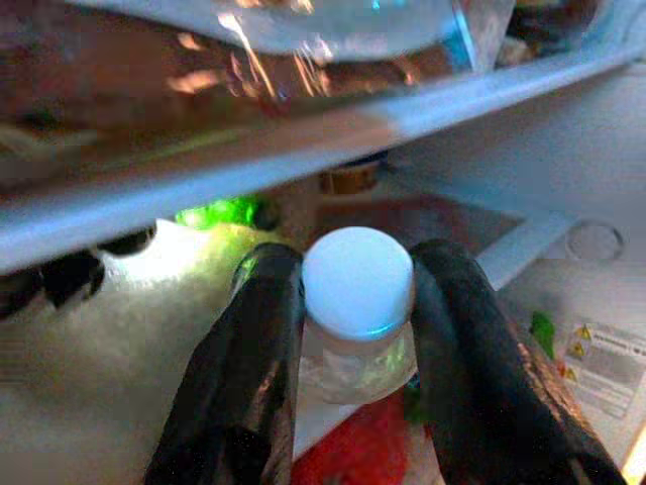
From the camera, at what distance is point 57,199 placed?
102 mm

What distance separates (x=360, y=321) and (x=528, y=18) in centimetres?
28.9

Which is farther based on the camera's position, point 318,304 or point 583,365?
point 583,365

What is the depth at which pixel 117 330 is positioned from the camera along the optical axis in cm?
30.8

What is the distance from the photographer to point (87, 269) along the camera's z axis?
0.325 meters

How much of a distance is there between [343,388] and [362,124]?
9.3cm

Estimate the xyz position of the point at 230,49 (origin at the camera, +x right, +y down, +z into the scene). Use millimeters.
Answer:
(-21, -43, 92)

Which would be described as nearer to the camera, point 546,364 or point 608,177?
point 546,364

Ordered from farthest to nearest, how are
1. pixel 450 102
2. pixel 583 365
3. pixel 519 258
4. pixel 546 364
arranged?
pixel 583 365 > pixel 519 258 > pixel 450 102 > pixel 546 364

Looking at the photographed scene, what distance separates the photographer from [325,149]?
0.454 feet

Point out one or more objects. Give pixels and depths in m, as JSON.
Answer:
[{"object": "small white-capped bottle", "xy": [357, 299], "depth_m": 0.091}]

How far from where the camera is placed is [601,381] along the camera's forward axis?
1.451 feet

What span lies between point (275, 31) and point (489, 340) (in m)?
0.079

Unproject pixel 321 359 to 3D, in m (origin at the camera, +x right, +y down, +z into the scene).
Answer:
(-0.001, 0.031, 0.110)

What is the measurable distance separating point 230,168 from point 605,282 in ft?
1.360

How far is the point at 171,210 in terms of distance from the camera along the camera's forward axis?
11.1cm

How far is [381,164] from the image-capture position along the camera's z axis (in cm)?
52.8

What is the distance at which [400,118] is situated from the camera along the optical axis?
0.536 feet
